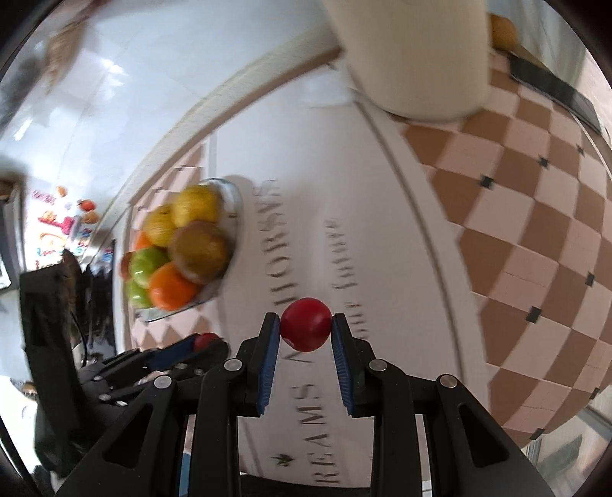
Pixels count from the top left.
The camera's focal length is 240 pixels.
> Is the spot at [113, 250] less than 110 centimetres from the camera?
Yes.
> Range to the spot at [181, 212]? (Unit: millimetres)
Close to 229 millimetres.
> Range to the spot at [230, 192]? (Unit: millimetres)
Roughly 252 millimetres.
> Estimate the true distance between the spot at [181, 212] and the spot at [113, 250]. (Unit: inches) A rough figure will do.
It comes to 18 inches.
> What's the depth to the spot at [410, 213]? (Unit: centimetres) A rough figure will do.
The camera is 18 centimetres from the spot at [410, 213].
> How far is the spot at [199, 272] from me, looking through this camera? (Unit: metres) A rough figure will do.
Somewhere near 0.21 metres.
